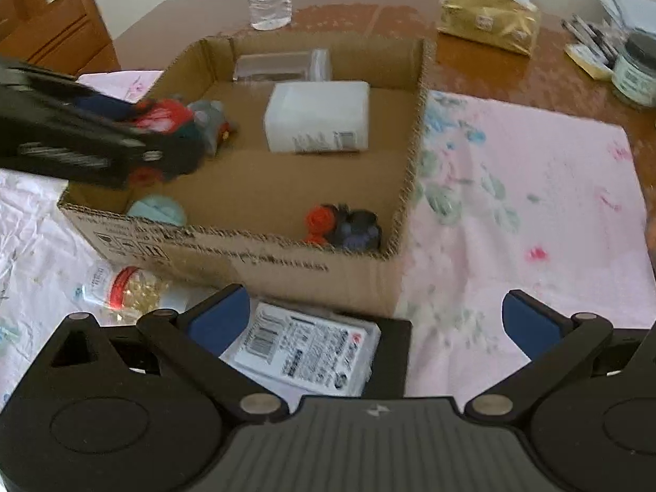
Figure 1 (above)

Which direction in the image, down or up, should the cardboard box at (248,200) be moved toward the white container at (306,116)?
Up.
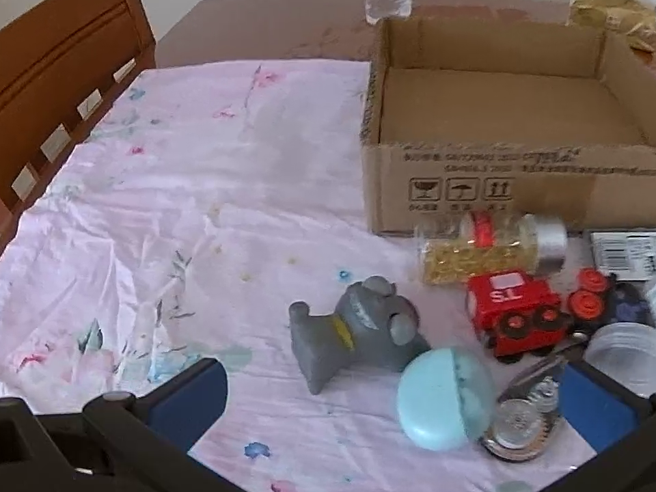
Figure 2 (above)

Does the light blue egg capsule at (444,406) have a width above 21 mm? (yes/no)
Yes.
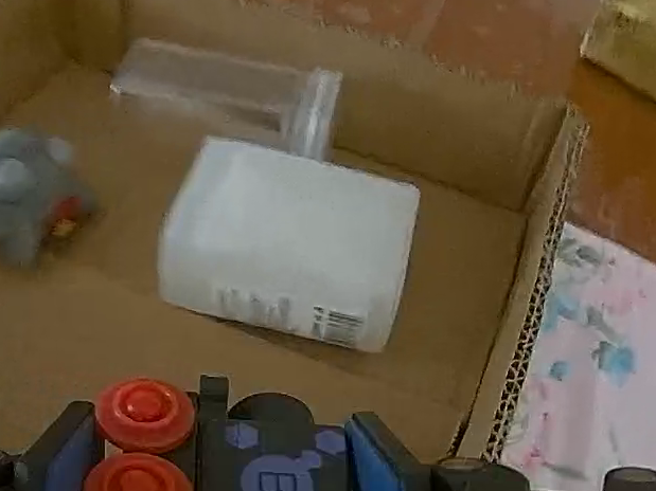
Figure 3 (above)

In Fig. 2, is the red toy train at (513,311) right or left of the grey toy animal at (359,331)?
Right.
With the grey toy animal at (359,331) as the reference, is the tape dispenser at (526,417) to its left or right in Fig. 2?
Right.
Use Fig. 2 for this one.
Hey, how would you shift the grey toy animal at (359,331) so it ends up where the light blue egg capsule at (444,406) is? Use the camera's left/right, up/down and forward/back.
Right: 43 mm / down: 34 mm / back: 22 mm.
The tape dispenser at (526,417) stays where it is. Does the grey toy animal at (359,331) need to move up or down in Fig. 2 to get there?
Down.
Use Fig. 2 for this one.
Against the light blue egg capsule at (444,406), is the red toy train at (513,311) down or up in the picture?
Up.
